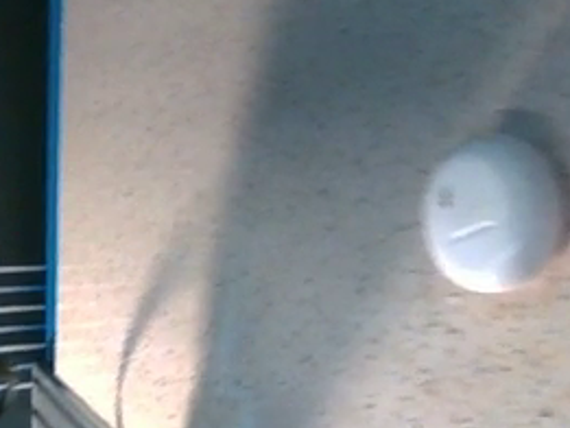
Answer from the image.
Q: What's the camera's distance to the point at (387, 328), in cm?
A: That's 33.6 centimeters.
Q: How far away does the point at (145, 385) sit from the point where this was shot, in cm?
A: It's roughly 54.7 centimeters from the lens.
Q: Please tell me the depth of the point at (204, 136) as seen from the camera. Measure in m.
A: 0.470 meters.
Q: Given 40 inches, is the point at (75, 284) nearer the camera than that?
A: Yes
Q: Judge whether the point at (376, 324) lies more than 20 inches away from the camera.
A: No
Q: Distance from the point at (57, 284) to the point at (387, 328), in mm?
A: roughly 435 millimeters
